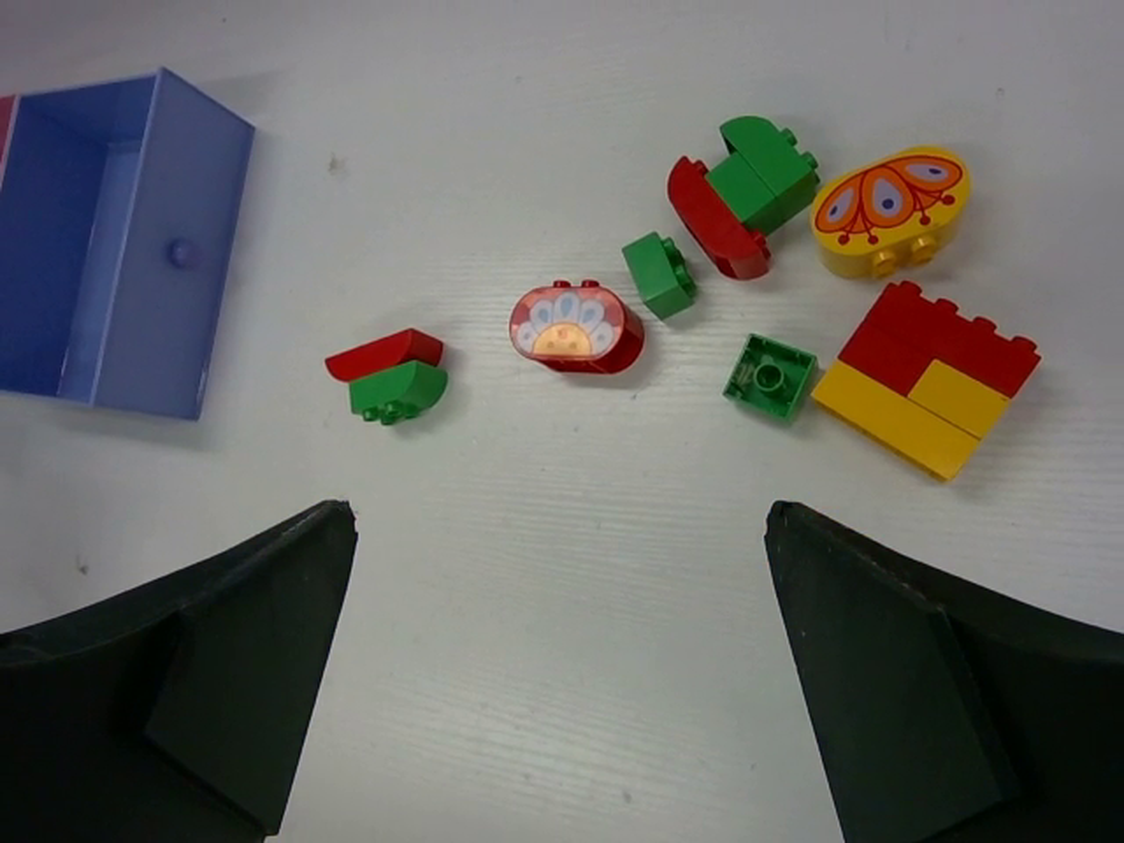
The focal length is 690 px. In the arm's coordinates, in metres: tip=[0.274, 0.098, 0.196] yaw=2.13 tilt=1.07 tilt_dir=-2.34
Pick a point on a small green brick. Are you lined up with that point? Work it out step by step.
Small green brick: pixel (657, 267)
Going straight down, the gripper lands at: (730, 525)
Gap right in the image ≈ -0.023 m
Gap up in the image ≈ 0.120 m
Image right, in the arm's axes = (cos(yaw), sin(yaw)) = (cos(2.13), sin(2.13)) = (-0.531, 0.848)
Image up, in the arm's axes = (-sin(yaw), cos(yaw)) = (-0.848, -0.531)
Move = gap right × image right + gap up × image up = -0.023 × (-0.531, 0.848) + 0.120 × (-0.848, -0.531) = (-0.090, -0.083) m
New position = tip + move = (0.274, 0.098) + (-0.090, -0.083) = (0.184, 0.015) m
Length of the move = √((-0.090)² + (-0.083)²) = 0.122 m
Lined up (within 0.02 m)? 0.122 ≥ 0.02, so no
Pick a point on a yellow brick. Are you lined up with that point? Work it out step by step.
Yellow brick: pixel (887, 417)
Going straight down, the gripper lands at: (730, 525)
Gap right in the image ≈ 0.071 m
Gap up in the image ≈ 0.042 m
Image right, in the arm's axes = (cos(yaw), sin(yaw)) = (cos(2.13), sin(2.13)) = (-0.531, 0.848)
Image up, in the arm's axes = (-sin(yaw), cos(yaw)) = (-0.848, -0.531)
Move = gap right × image right + gap up × image up = 0.071 × (-0.531, 0.848) + 0.042 × (-0.848, -0.531) = (-0.073, 0.038) m
New position = tip + move = (0.274, 0.098) + (-0.073, 0.038) = (0.201, 0.136) m
Length of the move = √((-0.073)² + 0.038²) = 0.082 m
Lined up (within 0.02 m)? 0.082 ≥ 0.02, so no
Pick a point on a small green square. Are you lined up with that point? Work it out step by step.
Small green square: pixel (770, 378)
Going straight down, the gripper lands at: (730, 525)
Gap right in the image ≈ 0.023 m
Gap up in the image ≈ 0.066 m
Image right, in the arm's axes = (cos(yaw), sin(yaw)) = (cos(2.13), sin(2.13)) = (-0.531, 0.848)
Image up, in the arm's axes = (-sin(yaw), cos(yaw)) = (-0.848, -0.531)
Move = gap right × image right + gap up × image up = 0.023 × (-0.531, 0.848) + 0.066 × (-0.848, -0.531) = (-0.068, -0.016) m
New position = tip + move = (0.274, 0.098) + (-0.068, -0.016) = (0.206, 0.082) m
Length of the move = √((-0.068)² + (-0.016)²) = 0.070 m
Lined up (within 0.02 m)? 0.070 ≥ 0.02, so no
